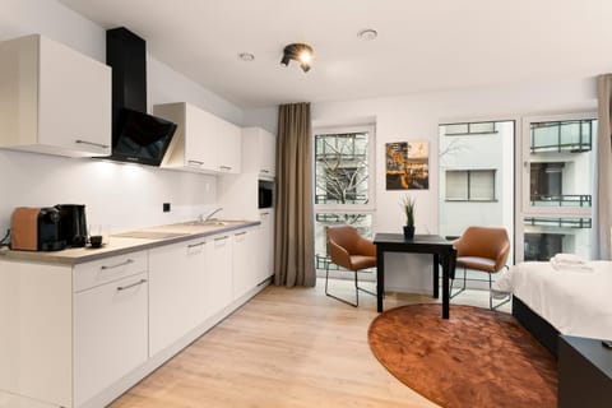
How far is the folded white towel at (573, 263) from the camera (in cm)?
240.4
